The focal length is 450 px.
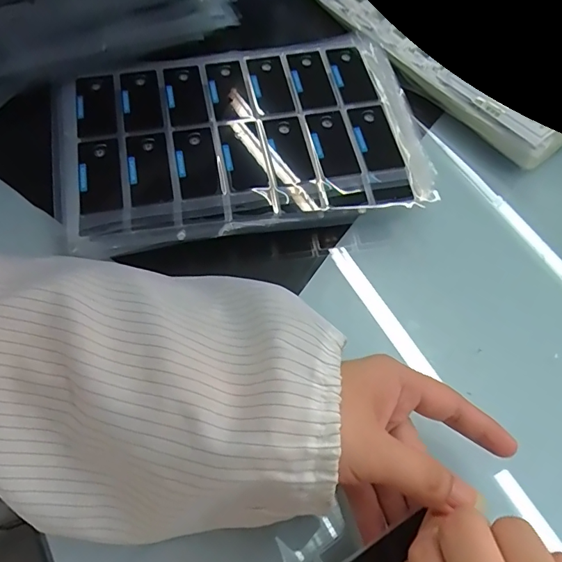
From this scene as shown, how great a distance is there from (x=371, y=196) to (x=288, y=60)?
0.458 feet

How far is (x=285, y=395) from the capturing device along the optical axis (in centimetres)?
18.7

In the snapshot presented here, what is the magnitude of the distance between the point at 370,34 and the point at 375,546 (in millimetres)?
382

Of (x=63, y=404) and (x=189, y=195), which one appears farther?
(x=189, y=195)

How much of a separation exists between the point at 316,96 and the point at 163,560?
32.3 centimetres

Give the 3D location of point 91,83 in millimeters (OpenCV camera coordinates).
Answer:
(-142, -148, 335)

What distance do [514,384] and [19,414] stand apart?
1201 mm

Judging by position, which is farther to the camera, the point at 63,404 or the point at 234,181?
the point at 234,181

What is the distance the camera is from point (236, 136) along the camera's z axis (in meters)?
0.316

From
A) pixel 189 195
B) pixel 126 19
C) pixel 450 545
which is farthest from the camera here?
pixel 126 19

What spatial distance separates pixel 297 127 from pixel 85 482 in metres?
0.260

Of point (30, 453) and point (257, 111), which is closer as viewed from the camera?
point (30, 453)

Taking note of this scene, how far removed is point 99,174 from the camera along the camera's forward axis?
0.302 meters

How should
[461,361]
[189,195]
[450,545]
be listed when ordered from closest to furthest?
[450,545] < [189,195] < [461,361]

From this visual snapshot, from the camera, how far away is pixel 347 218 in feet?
1.035

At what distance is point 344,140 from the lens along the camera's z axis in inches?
12.86

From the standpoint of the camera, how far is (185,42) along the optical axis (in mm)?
379

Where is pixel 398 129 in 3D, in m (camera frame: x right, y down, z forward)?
(0.088, -0.114, 0.334)

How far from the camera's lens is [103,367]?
20.4 centimetres

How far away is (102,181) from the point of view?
0.299 meters

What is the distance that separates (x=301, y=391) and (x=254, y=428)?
2.5 centimetres

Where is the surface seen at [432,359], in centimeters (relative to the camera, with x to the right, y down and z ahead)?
(42.1, 21.7, 123.6)

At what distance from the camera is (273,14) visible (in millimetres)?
456
